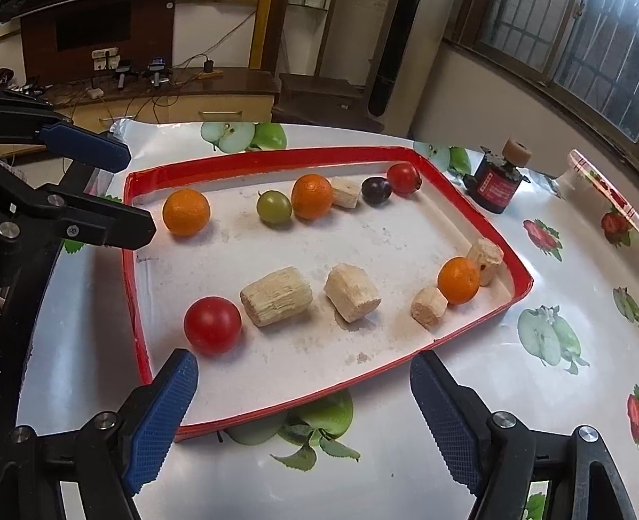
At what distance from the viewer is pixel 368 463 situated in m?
0.154

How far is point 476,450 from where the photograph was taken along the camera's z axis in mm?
65

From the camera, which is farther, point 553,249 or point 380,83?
point 380,83

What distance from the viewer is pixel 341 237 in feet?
0.874

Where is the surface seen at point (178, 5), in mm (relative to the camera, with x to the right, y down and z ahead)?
(-792, -1488, 1346)

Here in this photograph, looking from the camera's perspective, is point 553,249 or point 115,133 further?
point 553,249

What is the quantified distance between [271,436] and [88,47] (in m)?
2.210

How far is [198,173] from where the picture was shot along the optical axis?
259 mm

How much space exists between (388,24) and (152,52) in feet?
4.537

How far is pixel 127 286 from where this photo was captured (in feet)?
0.524

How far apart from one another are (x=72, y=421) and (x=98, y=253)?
121 mm

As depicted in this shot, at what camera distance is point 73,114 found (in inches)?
49.25

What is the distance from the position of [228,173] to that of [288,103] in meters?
1.062

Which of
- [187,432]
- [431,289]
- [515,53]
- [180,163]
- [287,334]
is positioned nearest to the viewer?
[187,432]

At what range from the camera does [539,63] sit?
4.102 feet

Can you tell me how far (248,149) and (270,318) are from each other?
0.687 feet

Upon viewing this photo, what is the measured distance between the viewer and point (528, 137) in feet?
4.188

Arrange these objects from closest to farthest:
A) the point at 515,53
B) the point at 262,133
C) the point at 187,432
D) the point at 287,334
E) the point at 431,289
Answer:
the point at 187,432 → the point at 287,334 → the point at 431,289 → the point at 262,133 → the point at 515,53

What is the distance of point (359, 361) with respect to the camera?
0.195m

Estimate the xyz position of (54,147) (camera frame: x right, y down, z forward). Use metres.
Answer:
(-0.145, -0.064, 0.130)

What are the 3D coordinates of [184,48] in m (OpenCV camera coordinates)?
(-0.798, -1.296, 1.577)

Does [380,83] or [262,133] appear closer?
[262,133]

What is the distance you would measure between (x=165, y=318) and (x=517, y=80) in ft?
5.910
